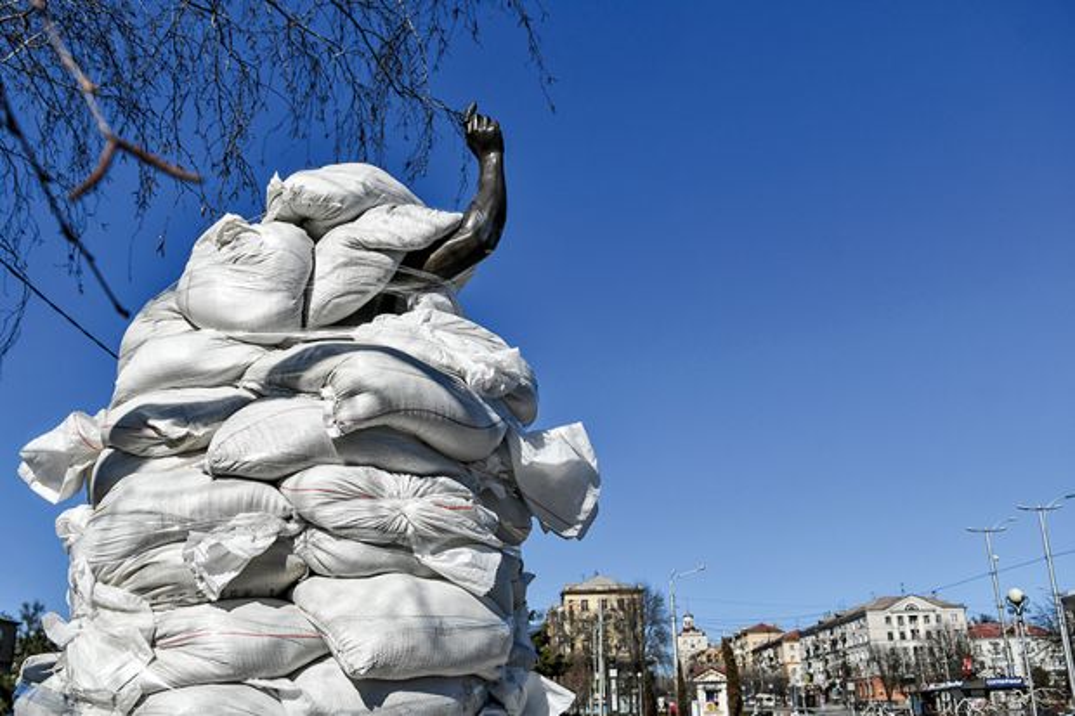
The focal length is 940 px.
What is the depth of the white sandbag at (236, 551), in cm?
293.8
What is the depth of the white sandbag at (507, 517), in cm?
376.2
